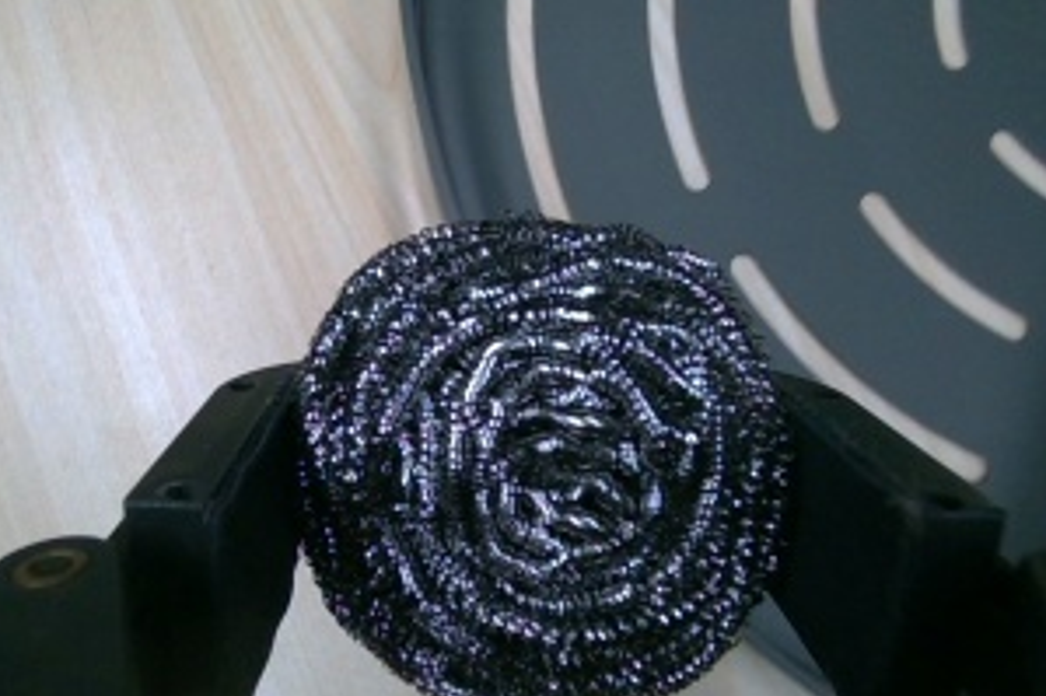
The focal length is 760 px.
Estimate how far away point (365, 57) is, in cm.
21.7
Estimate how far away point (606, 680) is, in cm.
8.0
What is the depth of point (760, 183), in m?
0.211
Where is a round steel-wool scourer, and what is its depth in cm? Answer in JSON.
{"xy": [547, 438], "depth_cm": 7.9}
